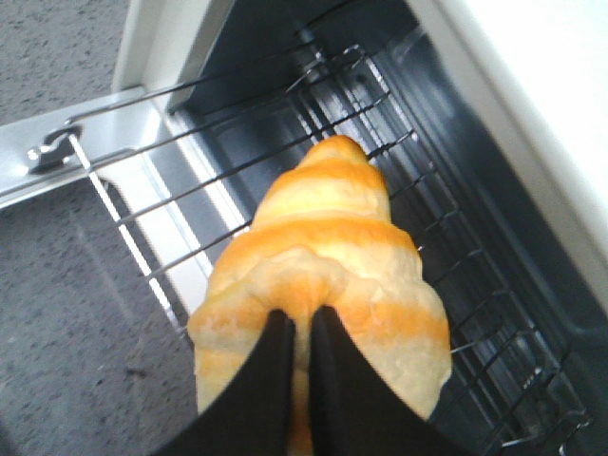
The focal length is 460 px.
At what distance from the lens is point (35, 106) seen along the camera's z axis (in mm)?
253

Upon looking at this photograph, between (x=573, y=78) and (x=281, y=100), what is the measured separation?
7.61 inches

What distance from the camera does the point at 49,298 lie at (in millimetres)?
224

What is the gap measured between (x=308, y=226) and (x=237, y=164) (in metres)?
0.132

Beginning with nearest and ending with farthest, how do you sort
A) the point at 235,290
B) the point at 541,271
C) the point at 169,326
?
the point at 235,290
the point at 169,326
the point at 541,271

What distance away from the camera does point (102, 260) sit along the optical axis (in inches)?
9.49

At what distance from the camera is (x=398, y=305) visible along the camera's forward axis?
0.116 m

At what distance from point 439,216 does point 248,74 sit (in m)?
0.152

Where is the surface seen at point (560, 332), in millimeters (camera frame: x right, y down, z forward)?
(153, 69, 283)

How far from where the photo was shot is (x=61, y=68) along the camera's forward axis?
0.267 m

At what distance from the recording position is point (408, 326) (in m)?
0.116

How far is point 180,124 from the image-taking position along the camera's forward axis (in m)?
0.238

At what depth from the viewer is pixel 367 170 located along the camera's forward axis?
150 mm

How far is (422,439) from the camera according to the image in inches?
2.52

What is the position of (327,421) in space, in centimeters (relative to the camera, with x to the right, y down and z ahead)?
(0.3, 3.2, 7.3)

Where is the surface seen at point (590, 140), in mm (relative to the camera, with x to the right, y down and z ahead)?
(62, -17, 102)

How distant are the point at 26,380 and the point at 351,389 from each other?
190 millimetres

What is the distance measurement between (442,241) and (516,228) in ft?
0.147

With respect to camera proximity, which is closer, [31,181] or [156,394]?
[31,181]

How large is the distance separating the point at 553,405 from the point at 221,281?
0.774ft

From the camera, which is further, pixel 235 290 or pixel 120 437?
pixel 120 437

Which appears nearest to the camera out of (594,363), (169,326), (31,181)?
(31,181)

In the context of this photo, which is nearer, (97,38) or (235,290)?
(235,290)
